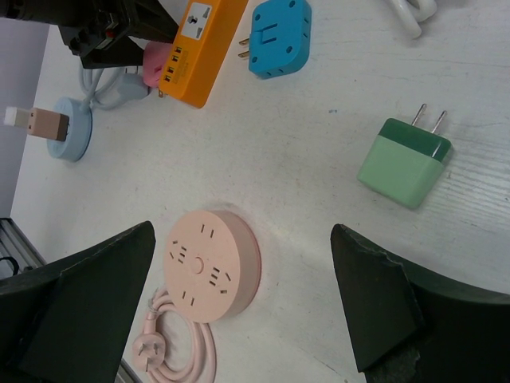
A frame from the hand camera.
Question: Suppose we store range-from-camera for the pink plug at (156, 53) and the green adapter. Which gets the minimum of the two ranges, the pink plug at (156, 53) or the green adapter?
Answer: the green adapter

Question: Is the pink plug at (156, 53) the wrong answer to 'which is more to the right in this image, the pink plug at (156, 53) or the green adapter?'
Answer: yes

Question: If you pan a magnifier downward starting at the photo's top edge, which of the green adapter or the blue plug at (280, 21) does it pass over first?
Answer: the blue plug

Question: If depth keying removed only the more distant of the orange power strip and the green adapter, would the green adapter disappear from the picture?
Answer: no

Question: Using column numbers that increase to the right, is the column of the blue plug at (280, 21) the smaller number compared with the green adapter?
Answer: yes

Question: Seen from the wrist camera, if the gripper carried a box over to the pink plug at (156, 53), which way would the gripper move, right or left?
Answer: left

